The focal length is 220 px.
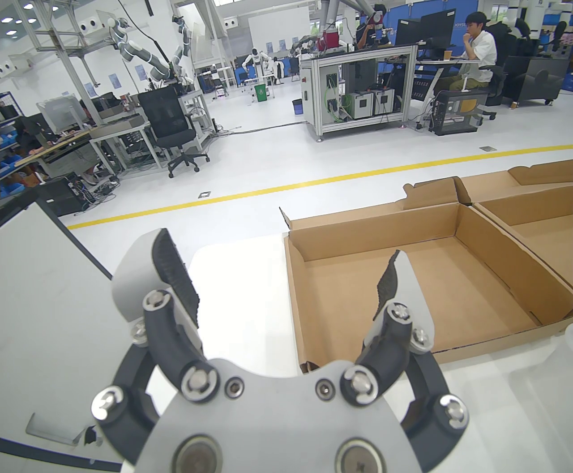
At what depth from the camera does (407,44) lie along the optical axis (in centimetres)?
242.2

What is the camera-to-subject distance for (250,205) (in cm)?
200.2

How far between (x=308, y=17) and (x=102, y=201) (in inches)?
223.78

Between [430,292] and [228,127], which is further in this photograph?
[228,127]

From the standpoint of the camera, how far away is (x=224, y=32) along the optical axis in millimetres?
4921

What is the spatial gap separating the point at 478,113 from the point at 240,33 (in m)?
5.61

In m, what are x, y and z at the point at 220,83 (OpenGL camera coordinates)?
(-1.666, 4.360, -5.829)

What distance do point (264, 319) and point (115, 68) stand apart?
17.764ft

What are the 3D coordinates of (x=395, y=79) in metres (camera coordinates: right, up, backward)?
(1.562, 2.142, -2.732)

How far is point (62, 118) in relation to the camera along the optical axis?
9.461ft

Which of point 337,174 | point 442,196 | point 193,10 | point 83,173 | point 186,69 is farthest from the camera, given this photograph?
point 193,10

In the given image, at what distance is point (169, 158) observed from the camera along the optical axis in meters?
3.19

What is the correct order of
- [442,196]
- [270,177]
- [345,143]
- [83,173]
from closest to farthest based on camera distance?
[442,196]
[270,177]
[345,143]
[83,173]

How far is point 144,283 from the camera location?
0.294ft

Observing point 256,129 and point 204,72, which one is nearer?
point 256,129

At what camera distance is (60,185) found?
2450mm

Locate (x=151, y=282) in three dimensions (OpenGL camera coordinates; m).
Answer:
(-0.055, -0.019, -0.090)

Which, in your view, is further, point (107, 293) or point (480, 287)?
point (107, 293)

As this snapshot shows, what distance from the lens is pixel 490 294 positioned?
0.29m

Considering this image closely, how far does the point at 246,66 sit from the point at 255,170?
4.95 meters

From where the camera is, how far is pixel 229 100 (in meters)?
5.70

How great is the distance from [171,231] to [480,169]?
2853 mm

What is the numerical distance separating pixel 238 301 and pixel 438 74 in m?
3.44
